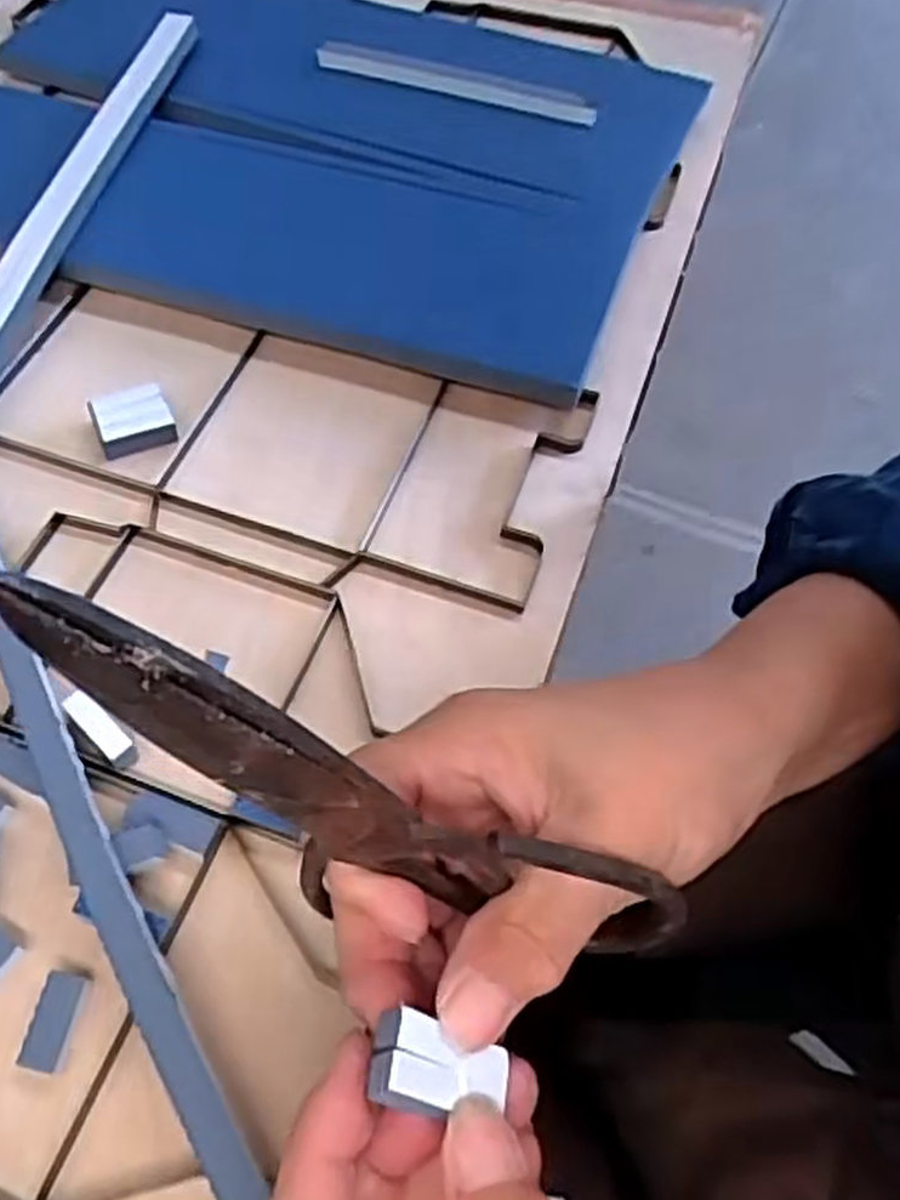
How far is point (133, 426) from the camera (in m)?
0.394
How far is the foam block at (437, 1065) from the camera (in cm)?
21.6
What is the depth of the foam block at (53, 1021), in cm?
27.7
